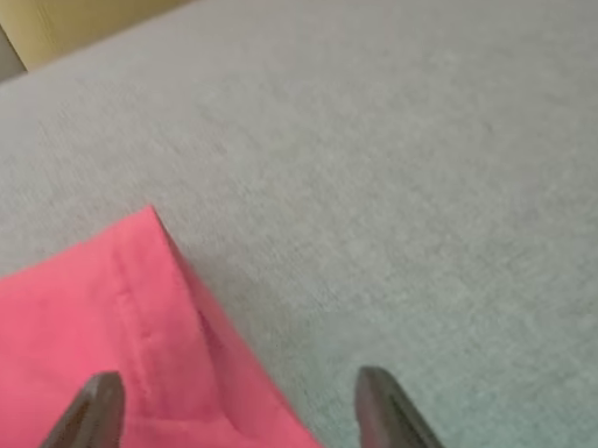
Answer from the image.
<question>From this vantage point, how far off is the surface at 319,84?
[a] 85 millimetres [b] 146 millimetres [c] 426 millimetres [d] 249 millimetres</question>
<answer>d</answer>
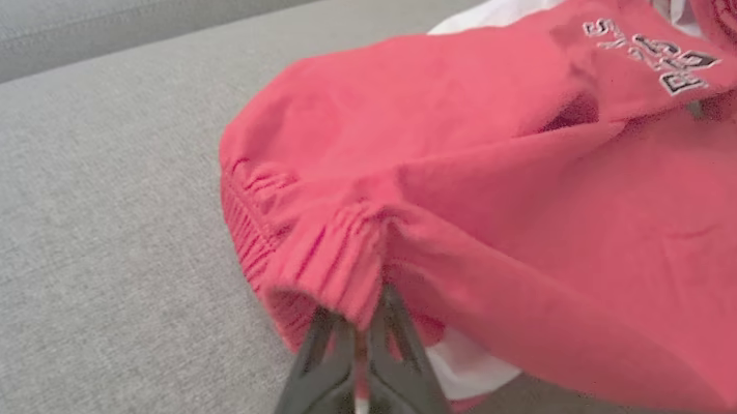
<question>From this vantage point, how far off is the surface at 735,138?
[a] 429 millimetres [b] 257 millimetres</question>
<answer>b</answer>
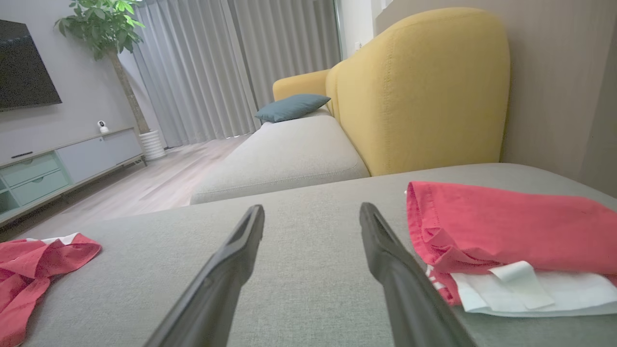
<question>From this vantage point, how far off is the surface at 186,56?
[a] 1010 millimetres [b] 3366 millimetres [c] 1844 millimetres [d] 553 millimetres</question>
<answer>b</answer>
